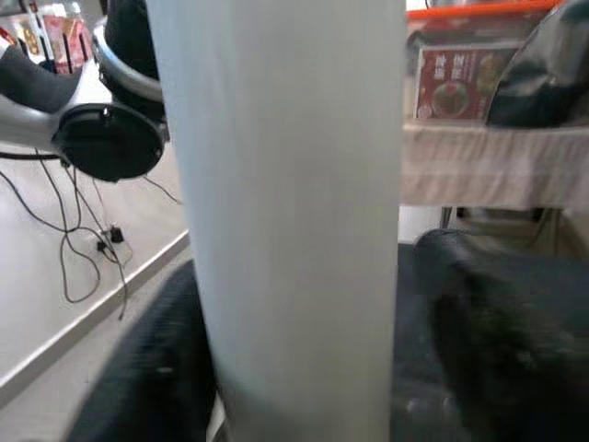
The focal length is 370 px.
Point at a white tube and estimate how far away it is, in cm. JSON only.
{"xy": [282, 96], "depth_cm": 5.1}
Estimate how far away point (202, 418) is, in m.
0.063
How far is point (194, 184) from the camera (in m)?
0.057
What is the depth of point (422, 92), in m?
0.842
